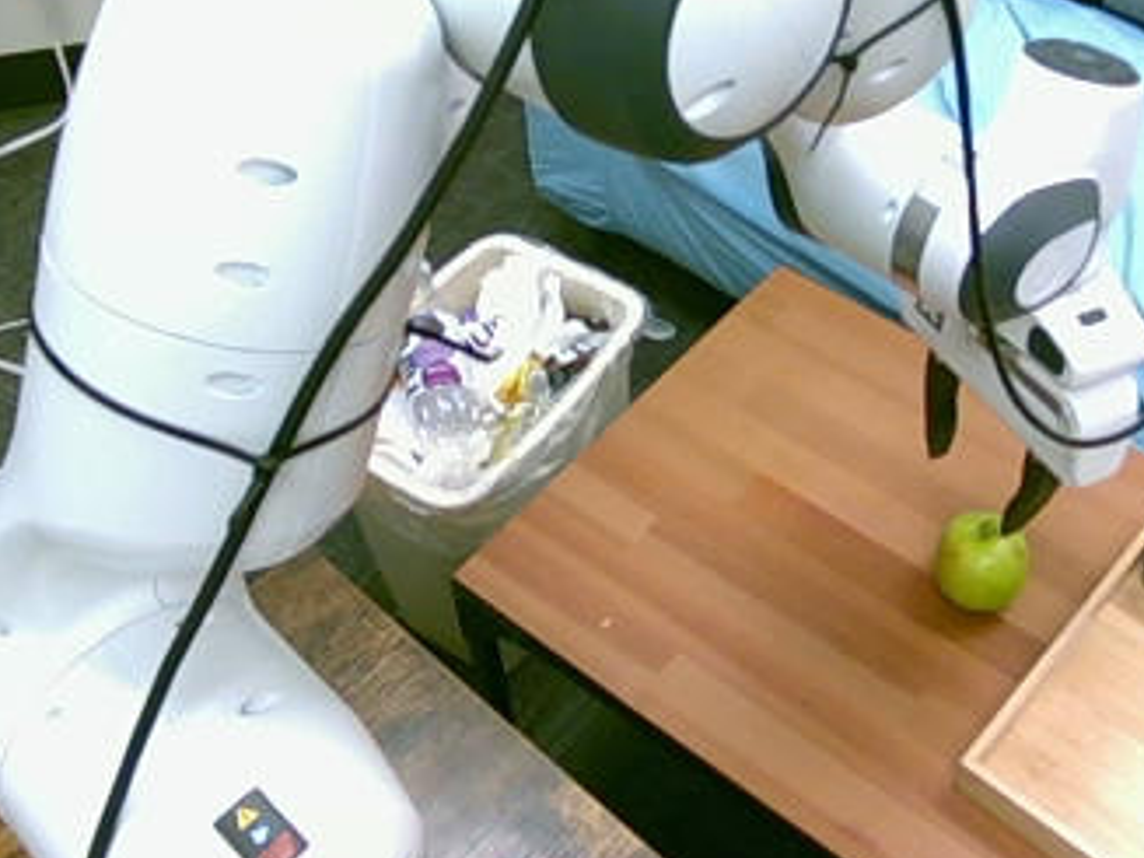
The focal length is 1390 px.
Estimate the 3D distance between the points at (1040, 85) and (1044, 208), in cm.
7.4
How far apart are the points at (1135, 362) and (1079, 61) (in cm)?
18.6
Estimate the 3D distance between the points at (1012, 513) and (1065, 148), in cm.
30.6
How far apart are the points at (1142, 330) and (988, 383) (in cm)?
11.9
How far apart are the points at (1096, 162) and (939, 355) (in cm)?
24.7
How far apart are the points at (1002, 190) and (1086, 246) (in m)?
0.067
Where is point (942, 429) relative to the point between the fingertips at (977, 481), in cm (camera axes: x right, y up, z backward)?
-2.3, 3.7, -1.0
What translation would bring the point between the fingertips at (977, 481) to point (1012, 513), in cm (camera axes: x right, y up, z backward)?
1.3, -1.7, 4.9
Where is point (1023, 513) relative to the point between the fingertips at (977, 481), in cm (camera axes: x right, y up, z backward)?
2.1, -1.7, 4.7
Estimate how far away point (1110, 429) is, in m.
0.845
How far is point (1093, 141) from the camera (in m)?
0.755
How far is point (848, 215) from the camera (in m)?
0.774
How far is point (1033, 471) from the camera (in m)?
0.919
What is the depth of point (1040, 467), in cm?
91.1
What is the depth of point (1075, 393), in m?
0.832
